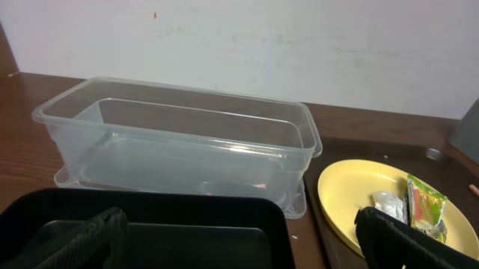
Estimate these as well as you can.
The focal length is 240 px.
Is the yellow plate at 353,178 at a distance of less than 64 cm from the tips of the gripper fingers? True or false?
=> true
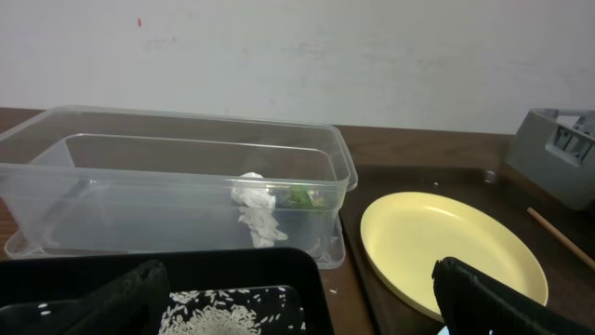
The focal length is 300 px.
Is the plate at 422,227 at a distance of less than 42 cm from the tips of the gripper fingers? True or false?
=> true
